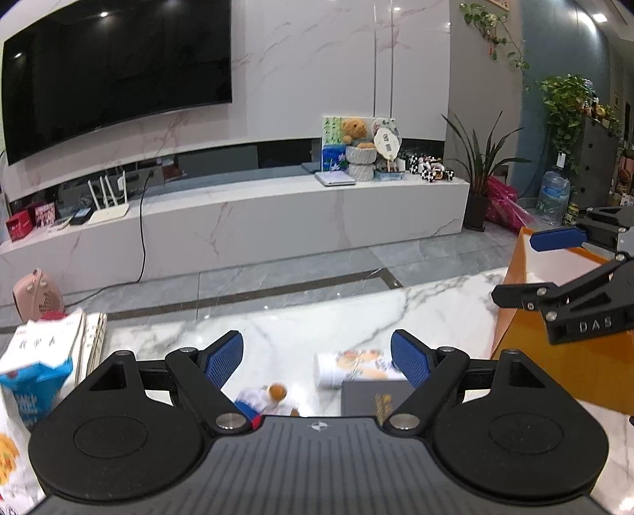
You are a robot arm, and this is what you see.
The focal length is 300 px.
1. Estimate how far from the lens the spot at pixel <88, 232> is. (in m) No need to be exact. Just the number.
0.97
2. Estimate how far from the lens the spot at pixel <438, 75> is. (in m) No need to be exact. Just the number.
1.30
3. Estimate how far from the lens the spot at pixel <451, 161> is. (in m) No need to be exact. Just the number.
1.61
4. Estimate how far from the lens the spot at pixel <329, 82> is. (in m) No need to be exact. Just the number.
1.20
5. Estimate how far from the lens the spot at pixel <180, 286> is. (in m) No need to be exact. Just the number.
1.14
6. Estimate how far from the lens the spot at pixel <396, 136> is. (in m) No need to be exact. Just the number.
1.38
